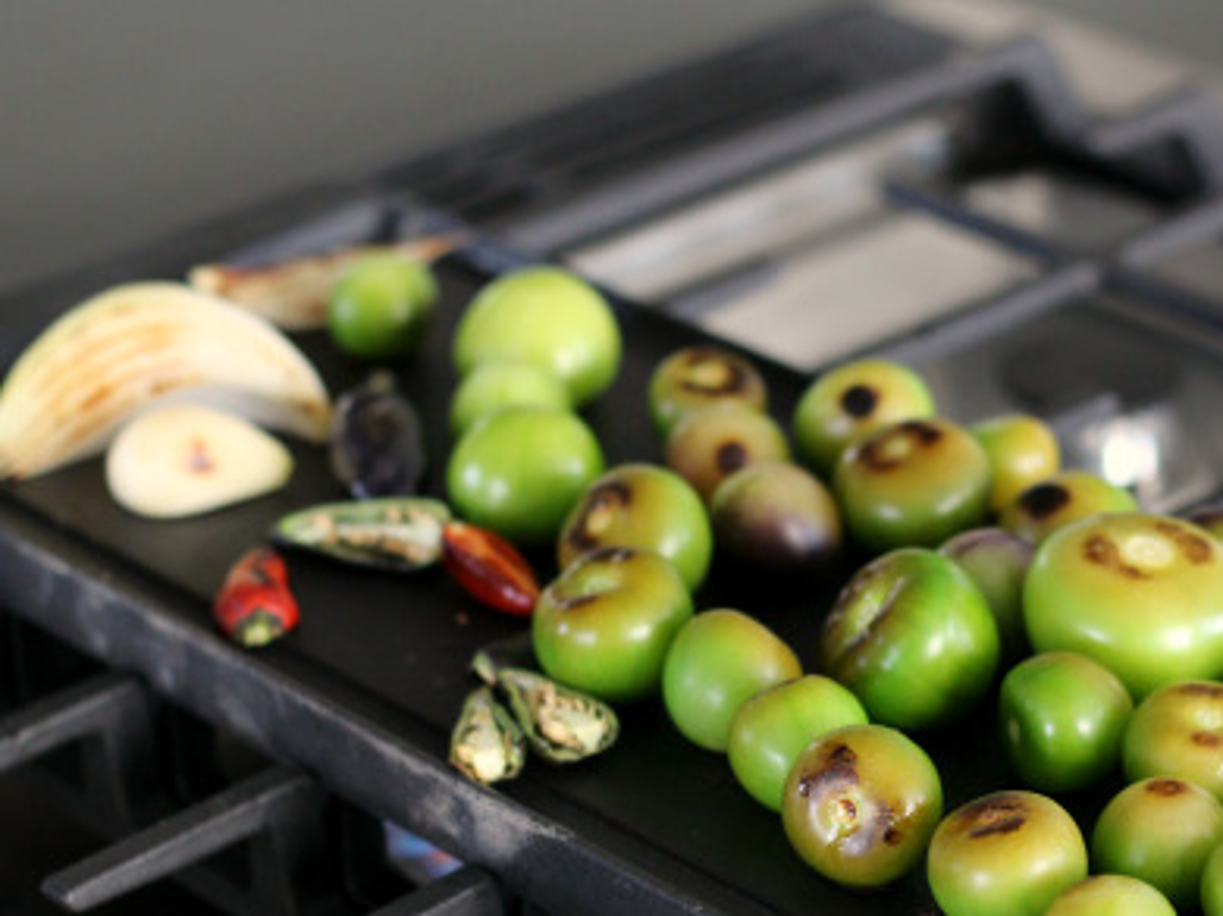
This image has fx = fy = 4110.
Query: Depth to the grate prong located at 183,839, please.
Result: 60.0cm
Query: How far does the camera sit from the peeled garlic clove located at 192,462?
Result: 68.9cm
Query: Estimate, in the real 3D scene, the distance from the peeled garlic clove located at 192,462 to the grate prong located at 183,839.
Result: 10.6cm
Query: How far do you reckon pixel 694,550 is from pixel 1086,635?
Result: 7.3cm
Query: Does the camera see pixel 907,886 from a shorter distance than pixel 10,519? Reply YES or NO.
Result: YES
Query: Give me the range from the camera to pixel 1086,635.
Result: 61.0cm
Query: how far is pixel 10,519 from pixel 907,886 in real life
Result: 18.6cm
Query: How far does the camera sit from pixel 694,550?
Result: 65.1cm
